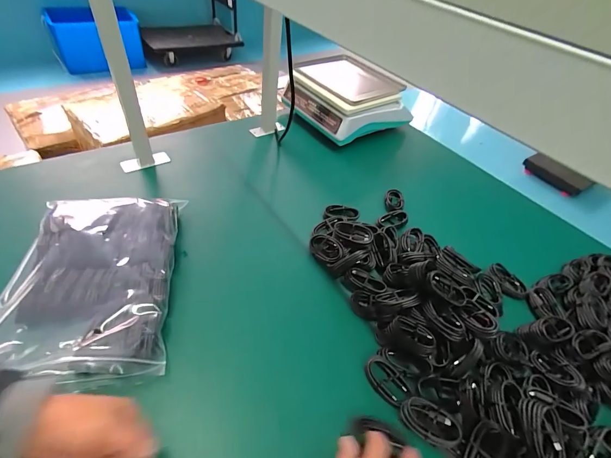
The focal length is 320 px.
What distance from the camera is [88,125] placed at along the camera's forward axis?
1.292 meters

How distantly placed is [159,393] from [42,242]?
0.307m

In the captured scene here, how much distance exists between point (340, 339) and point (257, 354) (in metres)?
0.147

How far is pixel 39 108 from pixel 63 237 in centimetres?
178.8

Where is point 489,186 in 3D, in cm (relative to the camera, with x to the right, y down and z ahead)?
(49.8, -11.6, 86.2)

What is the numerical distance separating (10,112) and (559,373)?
2577 millimetres

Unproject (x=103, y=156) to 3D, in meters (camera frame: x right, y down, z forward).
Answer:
(-0.462, -0.167, 0.726)

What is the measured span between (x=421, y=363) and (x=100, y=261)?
50.6 centimetres

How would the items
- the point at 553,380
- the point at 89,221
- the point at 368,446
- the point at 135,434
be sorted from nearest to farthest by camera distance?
1. the point at 135,434
2. the point at 368,446
3. the point at 553,380
4. the point at 89,221

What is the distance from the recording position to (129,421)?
291mm

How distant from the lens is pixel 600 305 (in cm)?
55.8

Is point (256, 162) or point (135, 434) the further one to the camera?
point (256, 162)

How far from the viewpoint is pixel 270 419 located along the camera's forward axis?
1.598ft

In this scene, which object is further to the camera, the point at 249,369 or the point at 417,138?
the point at 417,138

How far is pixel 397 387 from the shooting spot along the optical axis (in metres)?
0.448

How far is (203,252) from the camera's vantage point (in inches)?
24.98

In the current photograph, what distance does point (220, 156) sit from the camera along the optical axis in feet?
2.652

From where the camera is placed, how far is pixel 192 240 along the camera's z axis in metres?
0.640

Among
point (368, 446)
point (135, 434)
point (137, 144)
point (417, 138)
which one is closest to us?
point (135, 434)

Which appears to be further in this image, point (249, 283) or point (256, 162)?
point (256, 162)

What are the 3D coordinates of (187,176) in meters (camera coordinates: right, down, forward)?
(-0.277, -0.123, 0.747)

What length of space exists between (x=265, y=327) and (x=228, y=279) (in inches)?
4.59

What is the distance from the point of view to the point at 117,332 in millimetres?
418
